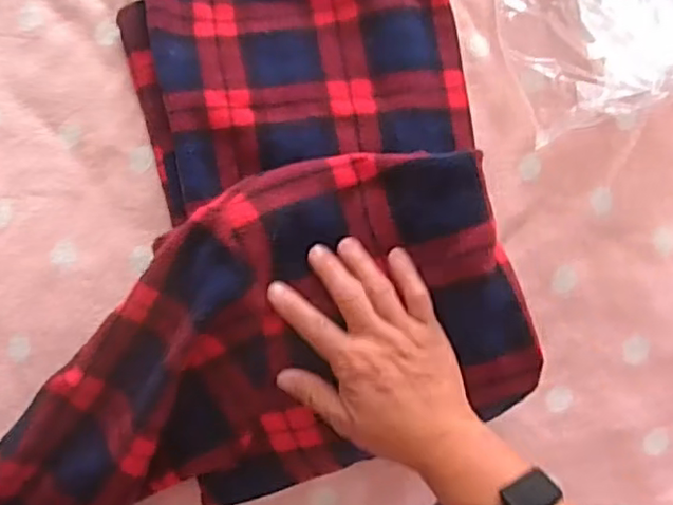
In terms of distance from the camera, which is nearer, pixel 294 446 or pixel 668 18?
pixel 294 446

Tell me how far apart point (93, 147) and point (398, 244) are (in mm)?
283

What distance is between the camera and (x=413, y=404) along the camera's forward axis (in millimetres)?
446

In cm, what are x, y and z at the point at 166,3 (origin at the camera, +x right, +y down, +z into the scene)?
(-14.7, -21.4, 54.9)

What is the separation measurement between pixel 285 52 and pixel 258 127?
0.082 metres

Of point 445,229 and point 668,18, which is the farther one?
point 668,18

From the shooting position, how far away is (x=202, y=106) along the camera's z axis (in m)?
0.534

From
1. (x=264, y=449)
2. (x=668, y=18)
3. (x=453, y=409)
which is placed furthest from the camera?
(x=668, y=18)

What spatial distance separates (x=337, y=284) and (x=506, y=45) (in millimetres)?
296

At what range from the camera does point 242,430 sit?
49.9cm

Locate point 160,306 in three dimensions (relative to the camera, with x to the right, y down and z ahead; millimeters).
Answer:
(-130, 39, 475)

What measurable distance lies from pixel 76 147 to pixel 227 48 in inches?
6.28

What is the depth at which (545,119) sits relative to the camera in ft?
1.960

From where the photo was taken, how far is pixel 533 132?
60.2cm

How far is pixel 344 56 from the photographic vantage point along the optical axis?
1.890 feet

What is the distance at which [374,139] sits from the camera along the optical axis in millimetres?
557

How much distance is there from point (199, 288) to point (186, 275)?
1.4 cm

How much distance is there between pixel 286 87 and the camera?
0.559m

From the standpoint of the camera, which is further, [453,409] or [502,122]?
[502,122]

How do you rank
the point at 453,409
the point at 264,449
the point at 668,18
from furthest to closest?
the point at 668,18, the point at 264,449, the point at 453,409

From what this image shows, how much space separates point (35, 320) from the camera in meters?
0.548

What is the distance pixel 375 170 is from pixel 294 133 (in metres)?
0.096

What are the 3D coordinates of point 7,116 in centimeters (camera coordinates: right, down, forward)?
(-29.2, -12.0, 55.7)
